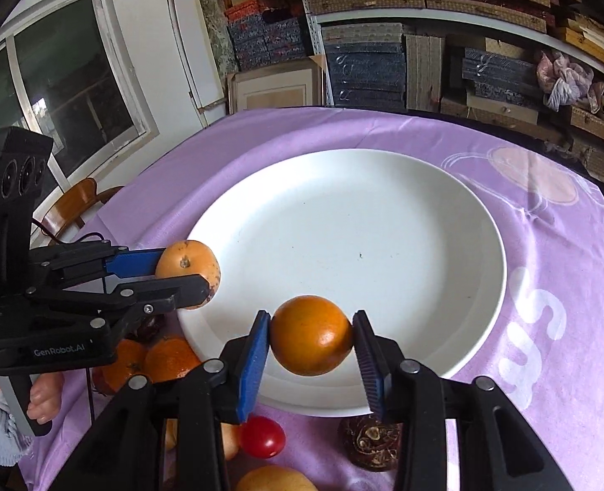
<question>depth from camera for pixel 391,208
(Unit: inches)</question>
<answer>Around 9 in.</answer>
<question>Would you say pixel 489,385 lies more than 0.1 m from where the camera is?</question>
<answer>No.</answer>
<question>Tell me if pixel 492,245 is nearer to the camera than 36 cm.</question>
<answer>Yes.</answer>
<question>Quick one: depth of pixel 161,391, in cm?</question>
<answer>Around 7 cm.</answer>
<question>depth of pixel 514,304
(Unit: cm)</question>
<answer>Around 14 cm.</answer>
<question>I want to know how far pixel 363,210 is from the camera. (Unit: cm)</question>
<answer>Around 24 cm.</answer>
